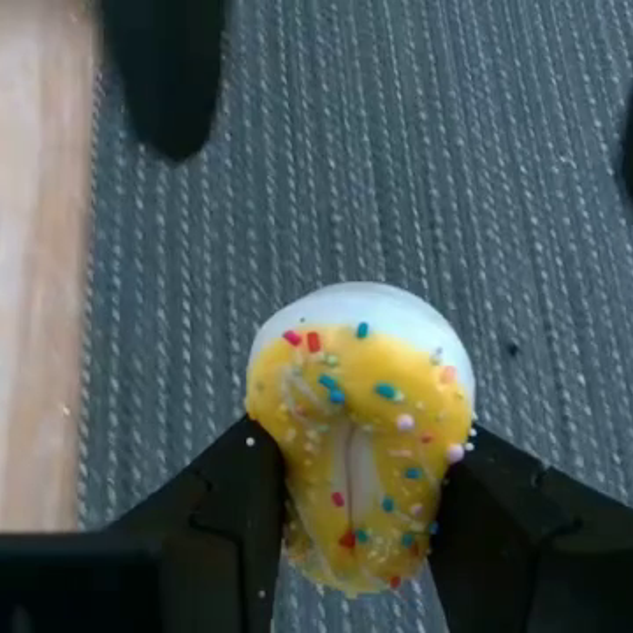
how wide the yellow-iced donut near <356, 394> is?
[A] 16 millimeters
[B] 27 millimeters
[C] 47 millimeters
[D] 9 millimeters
B
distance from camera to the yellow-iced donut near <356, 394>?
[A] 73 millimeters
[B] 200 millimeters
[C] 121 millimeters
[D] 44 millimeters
A
